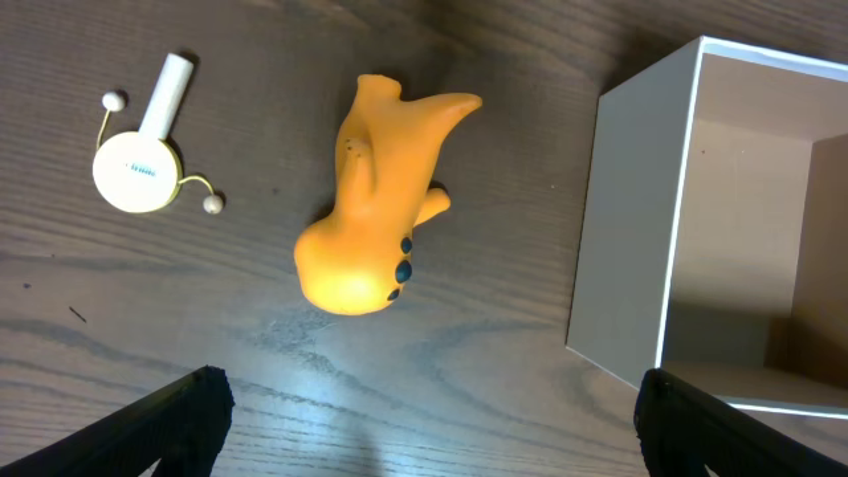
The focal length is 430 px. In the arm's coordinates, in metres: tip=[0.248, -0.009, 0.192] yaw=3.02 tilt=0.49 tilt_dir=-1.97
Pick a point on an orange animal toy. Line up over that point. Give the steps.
Orange animal toy: pixel (354, 245)
Where the gripper would land: (387, 302)
Offset right in the picture ≈ -0.019 m
Offset up in the picture ≈ 0.031 m
Picture right, in the arm's axes = (cos(yaw), sin(yaw)) = (cos(3.02), sin(3.02)) = (-0.993, 0.121)
Picture up, in the arm's axes = (-sin(yaw), cos(yaw)) = (-0.121, -0.993)
Move = offset right × picture right + offset up × picture up = -0.019 × (-0.993, 0.121) + 0.031 × (-0.121, -0.993) = (0.015, -0.033) m
Goal = tip + move = (0.248, -0.009) + (0.015, -0.033) = (0.263, -0.042) m
Distance to move = √(0.015² + (-0.033)²) = 0.036 m
Lined up already (within 0.02 m)? 0.036 ≥ 0.02, so no
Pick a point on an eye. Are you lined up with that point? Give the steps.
Eye: pixel (404, 269)
Where the gripper would land: (387, 302)
Offset right in the picture ≈ 0.009 m
Offset up in the picture ≈ 0.018 m
Picture right, in the arm's axes = (cos(yaw), sin(yaw)) = (cos(3.02), sin(3.02)) = (-0.993, 0.121)
Picture up, in the arm's axes = (-sin(yaw), cos(yaw)) = (-0.121, -0.993)
Move = offset right × picture right + offset up × picture up = 0.009 × (-0.993, 0.121) + 0.018 × (-0.121, -0.993) = (-0.011, -0.017) m
Goal = tip + move = (0.248, -0.009) + (-0.011, -0.017) = (0.237, -0.026) m
Distance to move = √((-0.011)² + (-0.017)²) = 0.02025 m
Lined up (within 0.02 m)? 0.02025 ≥ 0.02, so no
